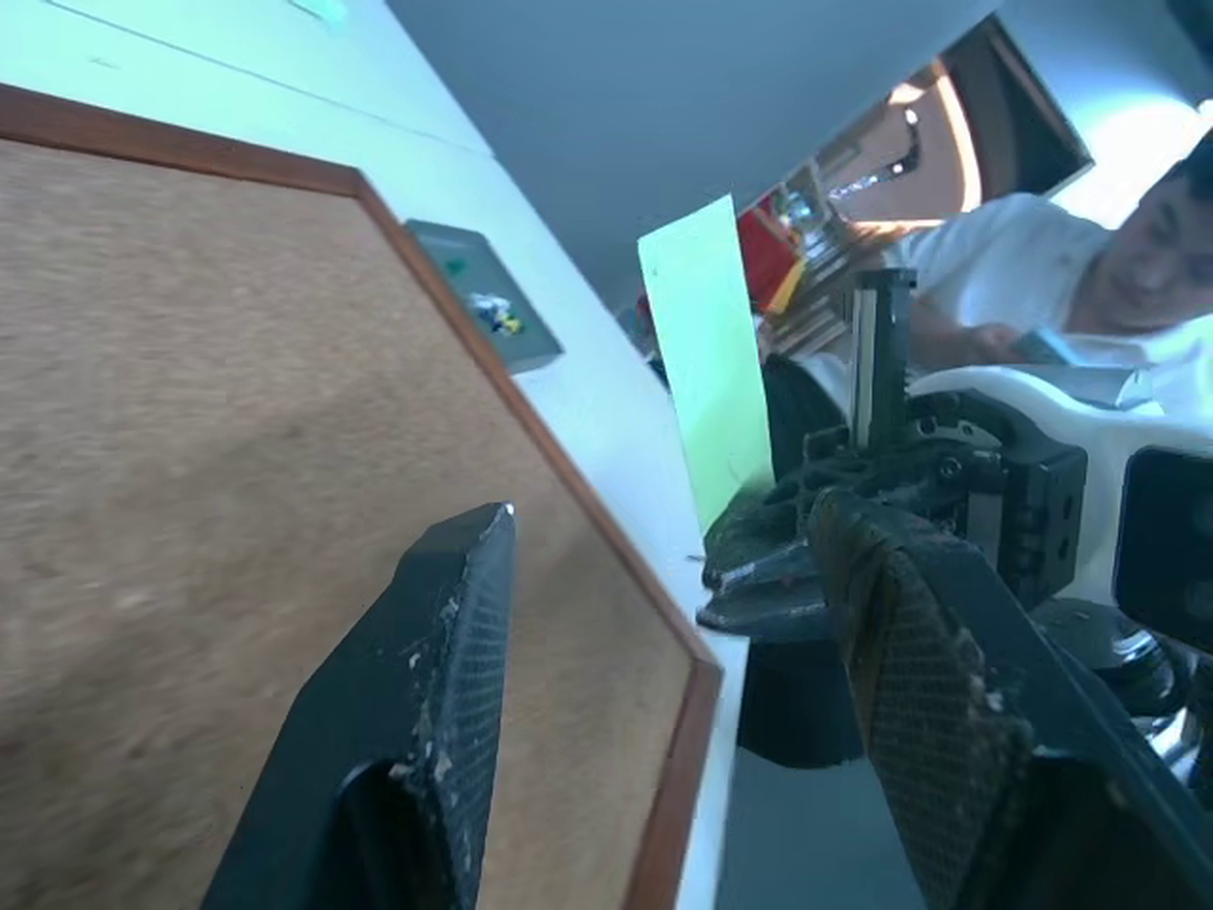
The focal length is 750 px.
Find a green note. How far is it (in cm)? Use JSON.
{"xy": [692, 266], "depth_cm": 15.0}
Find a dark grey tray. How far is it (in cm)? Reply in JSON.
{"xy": [465, 256], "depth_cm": 42.9}
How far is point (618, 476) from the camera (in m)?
0.447
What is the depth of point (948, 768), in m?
0.067
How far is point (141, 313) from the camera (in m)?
0.191
